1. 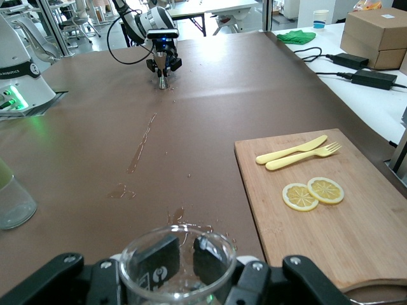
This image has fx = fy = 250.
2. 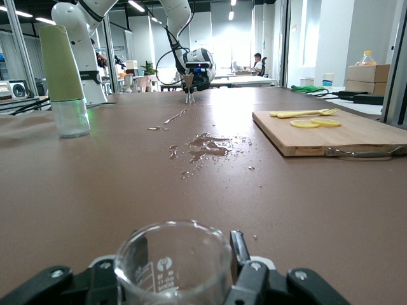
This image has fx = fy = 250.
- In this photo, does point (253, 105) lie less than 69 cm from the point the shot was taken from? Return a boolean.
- False
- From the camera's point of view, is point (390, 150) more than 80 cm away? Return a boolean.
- False
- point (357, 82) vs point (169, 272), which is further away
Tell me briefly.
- Looks like point (357, 82).
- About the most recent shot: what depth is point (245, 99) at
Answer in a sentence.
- I'd estimate 113.0 cm.
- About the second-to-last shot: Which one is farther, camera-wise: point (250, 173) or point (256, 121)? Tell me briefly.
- Point (256, 121), by depth.
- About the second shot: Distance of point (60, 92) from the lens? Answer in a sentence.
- It's roughly 53.0 cm from the lens.
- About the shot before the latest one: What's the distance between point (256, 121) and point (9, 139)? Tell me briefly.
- Straight line: 70.8 cm.
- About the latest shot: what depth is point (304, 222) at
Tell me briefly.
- Approximately 21.9 cm.
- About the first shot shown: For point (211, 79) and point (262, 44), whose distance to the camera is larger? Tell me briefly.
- Point (262, 44), I'd say.
